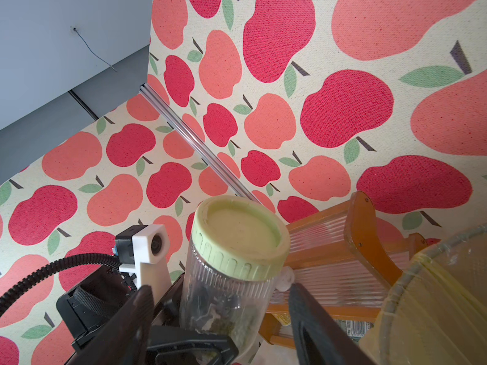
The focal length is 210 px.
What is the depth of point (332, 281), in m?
0.45
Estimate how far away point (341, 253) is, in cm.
28.4
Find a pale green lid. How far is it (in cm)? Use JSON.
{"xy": [240, 235], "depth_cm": 15.7}
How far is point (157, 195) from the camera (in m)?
0.79
